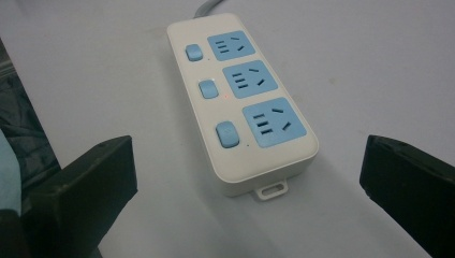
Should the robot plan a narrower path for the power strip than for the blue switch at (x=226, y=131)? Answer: no
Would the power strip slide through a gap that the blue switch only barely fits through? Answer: no
